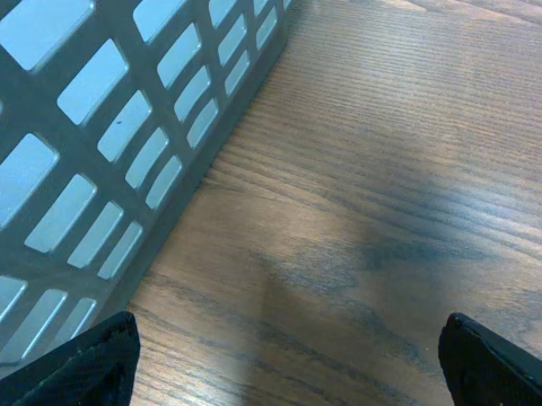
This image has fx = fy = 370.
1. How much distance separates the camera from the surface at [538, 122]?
8.4 in
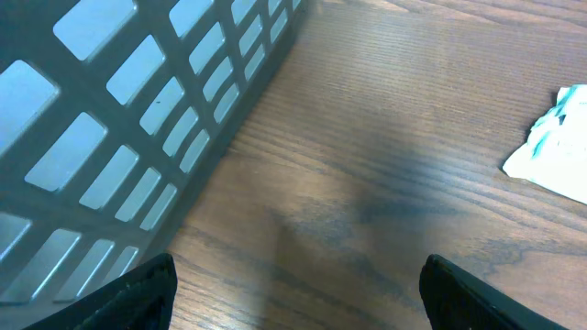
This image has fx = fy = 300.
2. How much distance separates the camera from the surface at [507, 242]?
7.1 in
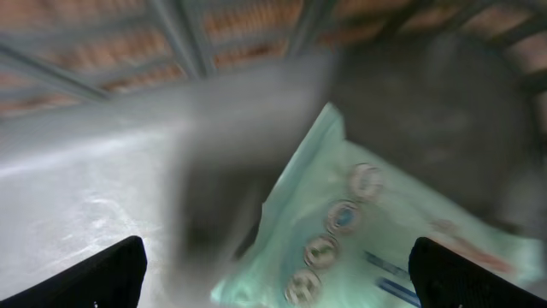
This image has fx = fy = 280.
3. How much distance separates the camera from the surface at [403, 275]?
4.3 in
